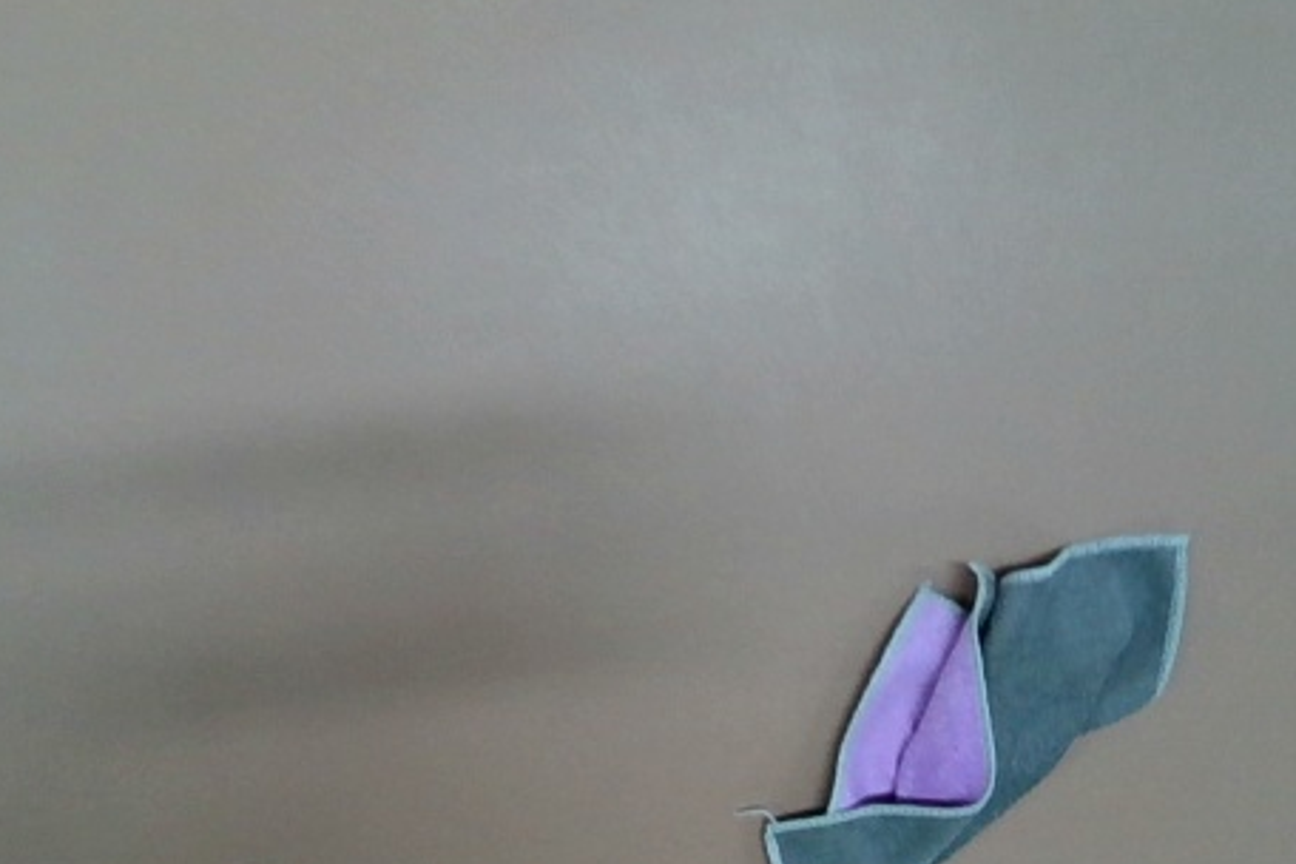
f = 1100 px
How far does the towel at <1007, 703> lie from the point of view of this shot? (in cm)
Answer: Around 56.8 centimeters.
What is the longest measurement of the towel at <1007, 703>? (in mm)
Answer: Around 276 millimeters.
